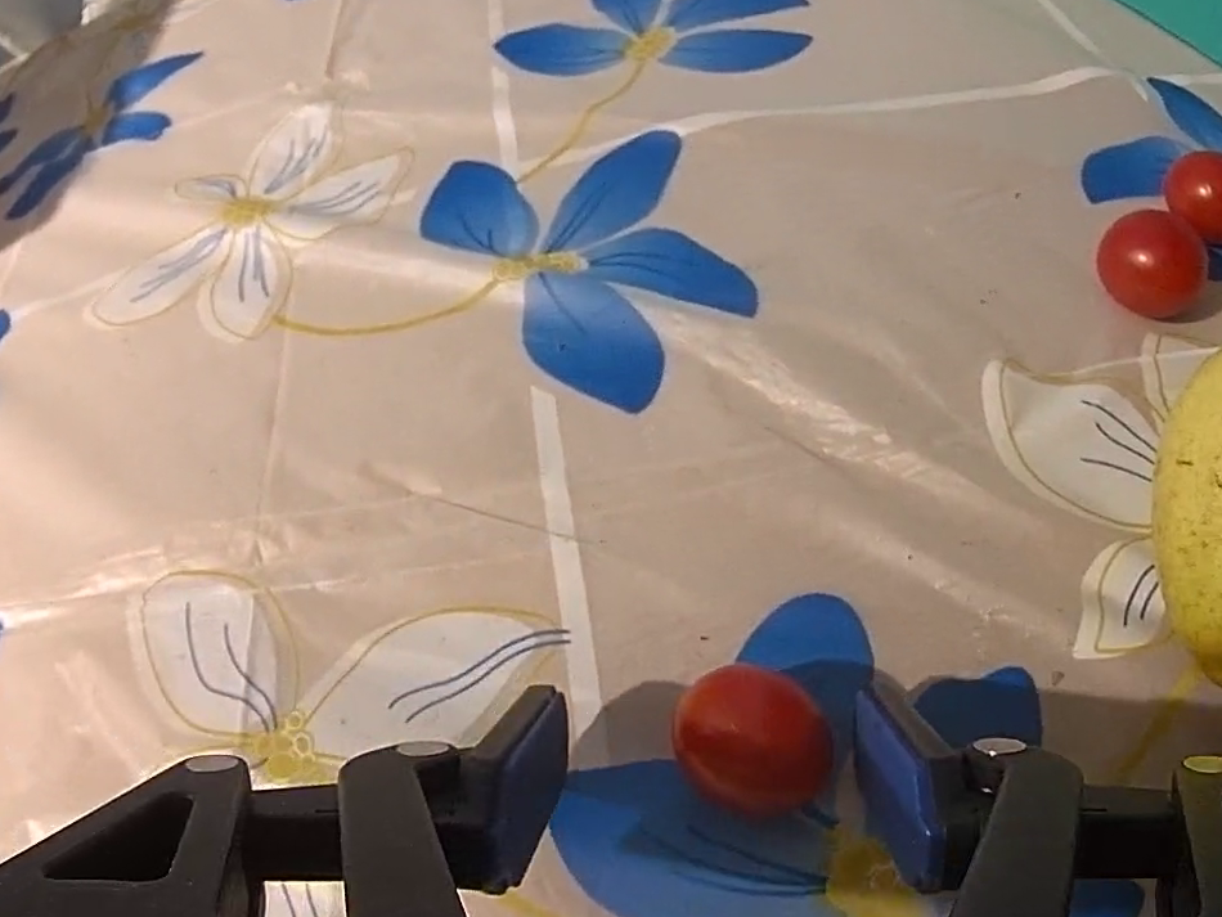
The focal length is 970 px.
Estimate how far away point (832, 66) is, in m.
0.291
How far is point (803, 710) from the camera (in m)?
0.153
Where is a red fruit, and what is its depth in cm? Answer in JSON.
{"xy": [1205, 189], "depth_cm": 22.3}
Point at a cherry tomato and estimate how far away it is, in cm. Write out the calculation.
Position in the image: (749, 728)
Edge pixels: (672, 740), (831, 740)
Apparent span = 831 - 672 = 159 px
Physical span ≈ 2.6 cm
Depth = focal length · physical span / apparent span = 970 · 2.6 / 159 = 15.9 cm
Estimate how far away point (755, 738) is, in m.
0.149
